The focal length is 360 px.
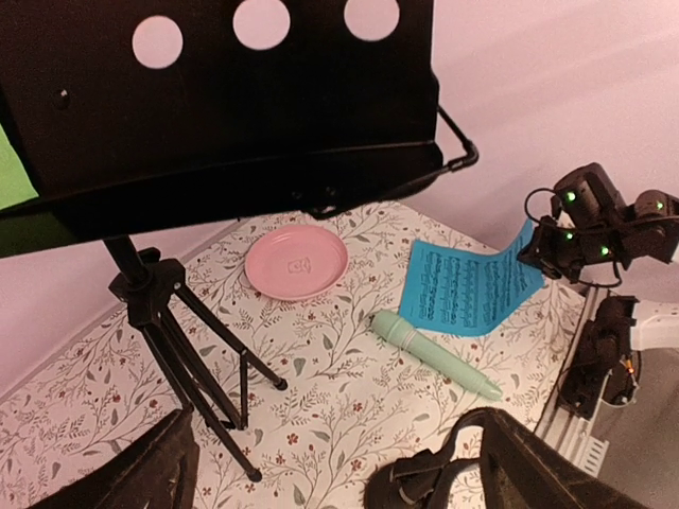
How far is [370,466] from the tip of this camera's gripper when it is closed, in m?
0.411

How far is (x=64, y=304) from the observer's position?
55.1 centimetres

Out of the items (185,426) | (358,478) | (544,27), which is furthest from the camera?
(544,27)

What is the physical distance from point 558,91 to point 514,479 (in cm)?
63.6

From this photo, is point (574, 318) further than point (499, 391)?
Yes

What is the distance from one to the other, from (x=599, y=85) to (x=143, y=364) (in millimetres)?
900

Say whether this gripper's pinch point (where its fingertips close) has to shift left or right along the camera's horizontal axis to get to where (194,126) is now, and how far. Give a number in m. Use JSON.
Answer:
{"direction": "left", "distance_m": 0.062}

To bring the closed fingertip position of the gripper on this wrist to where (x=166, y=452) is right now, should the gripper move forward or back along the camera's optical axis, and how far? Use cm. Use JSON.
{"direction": "back", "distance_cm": 2.0}

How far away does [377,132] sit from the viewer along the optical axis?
15.5cm

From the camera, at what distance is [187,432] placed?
0.087m

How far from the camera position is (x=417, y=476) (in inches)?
8.69

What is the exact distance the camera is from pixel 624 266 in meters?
0.357

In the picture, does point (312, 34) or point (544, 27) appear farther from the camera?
point (544, 27)

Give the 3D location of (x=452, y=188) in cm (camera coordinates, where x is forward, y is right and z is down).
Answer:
(77.5, 25.9, -13.8)

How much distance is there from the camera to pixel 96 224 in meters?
0.140

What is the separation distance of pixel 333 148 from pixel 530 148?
0.589 meters

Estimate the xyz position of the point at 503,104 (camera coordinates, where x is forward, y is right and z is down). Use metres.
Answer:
(0.585, 0.309, -0.270)

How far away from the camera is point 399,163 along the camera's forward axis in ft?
0.494

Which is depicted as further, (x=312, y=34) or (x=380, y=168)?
(x=380, y=168)

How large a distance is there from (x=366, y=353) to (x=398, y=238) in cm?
28.3

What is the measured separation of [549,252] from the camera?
449 mm

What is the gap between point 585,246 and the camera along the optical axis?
390 mm

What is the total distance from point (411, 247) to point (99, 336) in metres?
0.650

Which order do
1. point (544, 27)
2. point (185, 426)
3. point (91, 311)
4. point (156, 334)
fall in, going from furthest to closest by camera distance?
point (91, 311) → point (544, 27) → point (156, 334) → point (185, 426)

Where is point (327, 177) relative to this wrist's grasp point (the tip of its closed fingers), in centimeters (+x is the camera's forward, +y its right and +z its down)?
(5.4, -0.4, -8.2)

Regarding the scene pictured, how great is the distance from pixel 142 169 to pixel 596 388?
654 millimetres

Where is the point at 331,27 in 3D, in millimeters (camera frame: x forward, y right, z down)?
(122, -2, -87)
